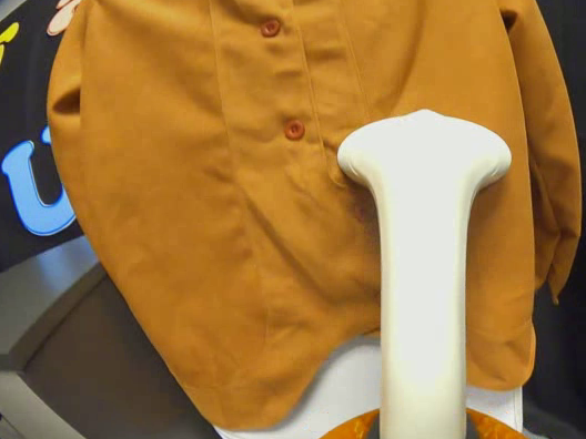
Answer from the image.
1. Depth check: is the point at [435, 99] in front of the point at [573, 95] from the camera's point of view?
Yes
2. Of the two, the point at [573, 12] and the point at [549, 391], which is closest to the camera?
point at [573, 12]
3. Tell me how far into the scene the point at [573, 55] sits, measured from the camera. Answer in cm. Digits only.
49.2
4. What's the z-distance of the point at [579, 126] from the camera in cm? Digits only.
52.3
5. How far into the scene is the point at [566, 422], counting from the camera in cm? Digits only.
55.3
